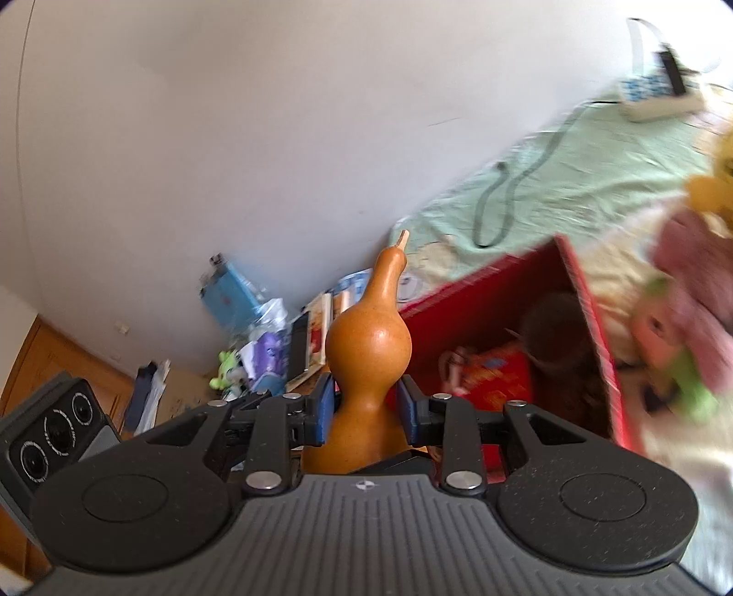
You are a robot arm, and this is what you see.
**I want to know how far the red packet @ (499, 375) is from the camera. Use centimeters.**
32.6 cm

**The open red box @ (591, 321) or the gourd @ (369, 339): which one is nearer the camera?**
the gourd

**The surface at (204, 394) farther than the surface at (453, 417) by, in centimeters?**
113.7 cm

**Give me the depth of the surface at (207, 383). Use centimeters.**
124.8 cm

**What's the range from the camera to the surface at (493, 295), in centimeters?**
31.5 cm

**If you measured straight from the surface at (493, 295) to the surface at (538, 366) with a ruler, what would you get, in centimeters?**
8.4 cm

